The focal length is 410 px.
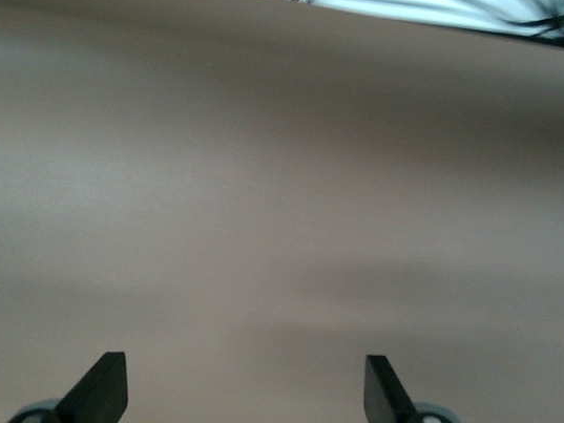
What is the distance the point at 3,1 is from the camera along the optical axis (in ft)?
1.126

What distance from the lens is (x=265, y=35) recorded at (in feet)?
1.149

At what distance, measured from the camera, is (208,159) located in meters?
0.346

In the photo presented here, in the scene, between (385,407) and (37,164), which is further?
(37,164)

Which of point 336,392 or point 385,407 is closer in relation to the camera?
point 385,407

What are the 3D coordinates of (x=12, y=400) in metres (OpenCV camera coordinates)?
(-0.230, 0.161, 0.338)

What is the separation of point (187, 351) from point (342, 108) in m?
0.246

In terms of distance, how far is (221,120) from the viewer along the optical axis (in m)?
0.347

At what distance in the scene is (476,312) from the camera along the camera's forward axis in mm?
350

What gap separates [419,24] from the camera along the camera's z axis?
0.359m

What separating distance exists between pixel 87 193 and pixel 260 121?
0.160 m

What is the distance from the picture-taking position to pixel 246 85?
348 millimetres

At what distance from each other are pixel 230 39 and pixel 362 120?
13.3 cm

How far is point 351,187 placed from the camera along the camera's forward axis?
1.146 ft

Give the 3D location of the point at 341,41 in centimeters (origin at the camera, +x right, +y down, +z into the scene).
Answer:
(5.2, -14.8, 35.3)

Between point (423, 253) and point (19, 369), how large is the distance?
1.180ft

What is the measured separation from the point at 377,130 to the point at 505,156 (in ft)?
0.375

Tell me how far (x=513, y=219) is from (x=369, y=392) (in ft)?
0.903

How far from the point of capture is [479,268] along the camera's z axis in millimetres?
351

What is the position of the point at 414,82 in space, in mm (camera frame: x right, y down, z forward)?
(115, -112, 354)
